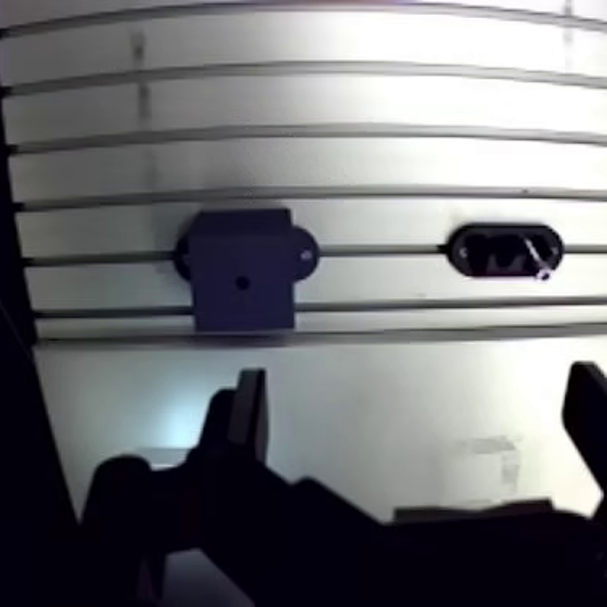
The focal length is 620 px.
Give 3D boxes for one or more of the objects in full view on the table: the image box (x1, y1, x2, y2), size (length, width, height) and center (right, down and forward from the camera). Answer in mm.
black oval bracket: [442, 224, 565, 279], [104, 37, 35], [169, -43, 493] mm

